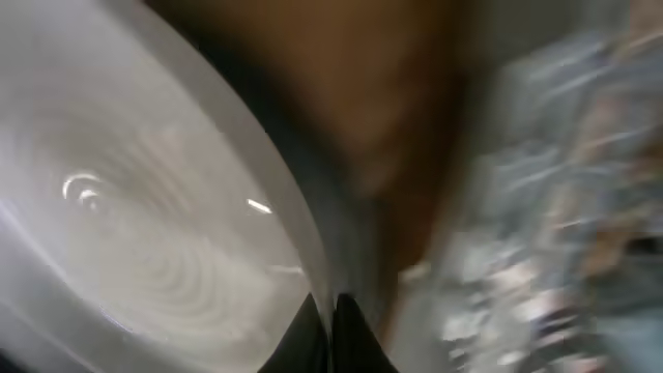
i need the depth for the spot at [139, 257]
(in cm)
about 14.7 centimetres
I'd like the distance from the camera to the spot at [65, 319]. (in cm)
about 16.3 centimetres
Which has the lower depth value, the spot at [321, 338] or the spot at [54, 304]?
the spot at [321, 338]
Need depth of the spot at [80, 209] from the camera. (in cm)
about 14.0 centimetres
